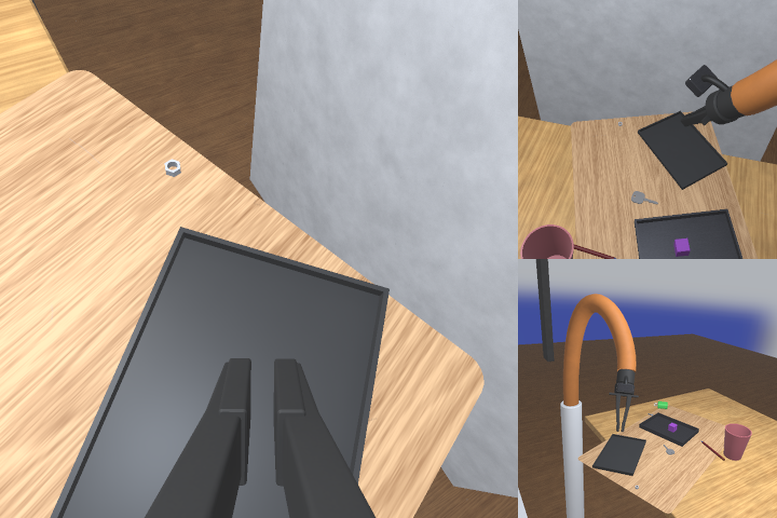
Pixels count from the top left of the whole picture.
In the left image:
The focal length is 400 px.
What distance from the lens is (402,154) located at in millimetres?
529

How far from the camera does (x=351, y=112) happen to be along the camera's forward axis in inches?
23.08

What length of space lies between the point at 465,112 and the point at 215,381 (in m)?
0.387

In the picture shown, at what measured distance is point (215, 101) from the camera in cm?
122.5

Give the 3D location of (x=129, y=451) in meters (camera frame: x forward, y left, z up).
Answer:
(0.190, 0.062, -0.092)

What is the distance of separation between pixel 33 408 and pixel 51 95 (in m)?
0.212

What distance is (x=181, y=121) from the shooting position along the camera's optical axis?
118.3cm

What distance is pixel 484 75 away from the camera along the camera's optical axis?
38.1 cm

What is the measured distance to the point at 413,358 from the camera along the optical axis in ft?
0.725

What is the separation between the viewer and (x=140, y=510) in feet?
0.592

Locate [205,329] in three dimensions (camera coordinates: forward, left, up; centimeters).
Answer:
(21.7, 2.9, -3.8)

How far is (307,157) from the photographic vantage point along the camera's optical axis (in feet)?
2.495

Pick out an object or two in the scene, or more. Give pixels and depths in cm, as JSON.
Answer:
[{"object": "nut", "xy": [173, 172], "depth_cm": 25.7}, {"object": "tray", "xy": [189, 353], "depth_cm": 21.1}]

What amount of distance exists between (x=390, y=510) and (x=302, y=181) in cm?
70.1
